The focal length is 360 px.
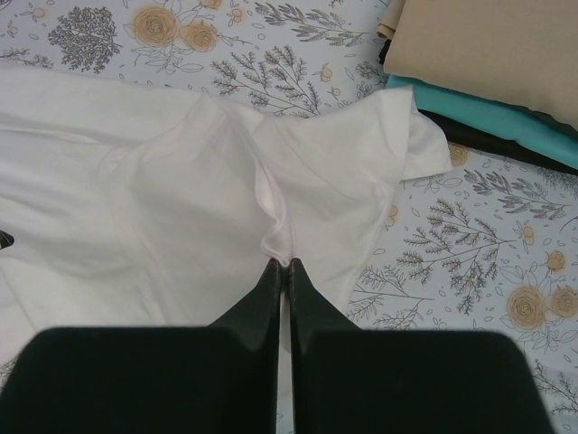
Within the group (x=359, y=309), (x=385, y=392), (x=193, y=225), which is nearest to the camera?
(x=385, y=392)

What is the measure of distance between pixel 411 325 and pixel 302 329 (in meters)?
0.27

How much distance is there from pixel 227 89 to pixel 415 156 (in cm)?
17.8

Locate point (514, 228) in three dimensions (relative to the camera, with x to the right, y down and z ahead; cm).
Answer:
(21.4, 0.7, 33.4)

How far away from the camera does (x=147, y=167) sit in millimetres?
283

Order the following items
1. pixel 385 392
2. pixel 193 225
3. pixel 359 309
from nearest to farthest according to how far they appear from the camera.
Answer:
pixel 385 392
pixel 193 225
pixel 359 309

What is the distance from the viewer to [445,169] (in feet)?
1.04

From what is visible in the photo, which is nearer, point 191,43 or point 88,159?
point 88,159

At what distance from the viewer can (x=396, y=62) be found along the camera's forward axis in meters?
0.28

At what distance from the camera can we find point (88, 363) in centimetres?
3.2

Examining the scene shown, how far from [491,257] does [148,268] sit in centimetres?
30.2

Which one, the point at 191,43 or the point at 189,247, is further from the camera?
the point at 191,43

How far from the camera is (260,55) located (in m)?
0.33

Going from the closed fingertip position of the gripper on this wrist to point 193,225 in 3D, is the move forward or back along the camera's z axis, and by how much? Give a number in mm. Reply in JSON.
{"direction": "forward", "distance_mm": 125}

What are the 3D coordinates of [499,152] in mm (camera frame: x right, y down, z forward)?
(199, -65, 332)

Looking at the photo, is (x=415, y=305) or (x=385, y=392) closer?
(x=385, y=392)

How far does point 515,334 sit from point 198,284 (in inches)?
11.29

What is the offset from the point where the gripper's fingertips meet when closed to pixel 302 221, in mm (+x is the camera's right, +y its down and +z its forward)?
(12, -18, 150)

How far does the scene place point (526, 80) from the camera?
0.26 metres

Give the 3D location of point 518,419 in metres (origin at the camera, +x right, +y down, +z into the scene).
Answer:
(0.019, 0.016, 0.029)

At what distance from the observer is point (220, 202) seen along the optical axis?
0.889ft

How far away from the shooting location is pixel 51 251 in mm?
274

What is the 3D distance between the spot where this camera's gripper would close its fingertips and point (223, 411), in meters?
0.11

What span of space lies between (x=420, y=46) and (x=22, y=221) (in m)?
0.34

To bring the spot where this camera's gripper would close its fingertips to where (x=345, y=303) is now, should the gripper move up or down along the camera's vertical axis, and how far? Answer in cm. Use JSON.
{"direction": "down", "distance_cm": 5.1}

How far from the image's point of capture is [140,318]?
0.27 meters

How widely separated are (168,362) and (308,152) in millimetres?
267
